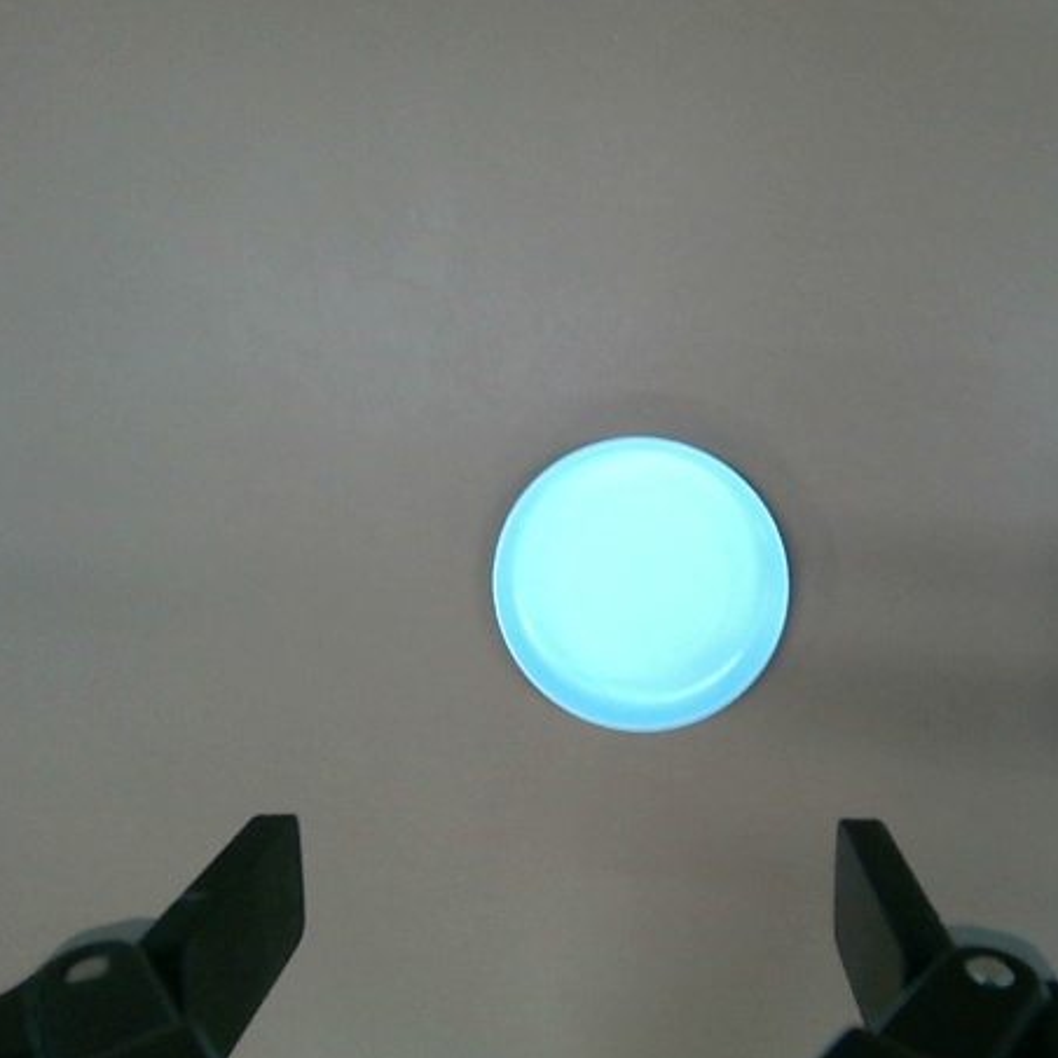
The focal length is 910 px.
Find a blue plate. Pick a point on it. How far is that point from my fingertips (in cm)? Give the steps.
Where the fingertips would meet: at (568, 870), depth ≈ 16.4 cm
Blue plate: at (642, 569), depth ≈ 58.2 cm
Forward = object depth - fingertip depth = 58.2 - 16.4 = 41.8 cm
Right of the fingertips ≈ 2.1 cm
Down from the fingertips ≈ -3.5 cm
Total distance = √(forward² + right² + down²) = √(41.8² + 2.1² + (-3.5)²) = 42.0 cm
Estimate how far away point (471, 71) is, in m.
0.562
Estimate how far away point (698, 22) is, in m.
0.548
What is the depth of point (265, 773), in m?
0.622
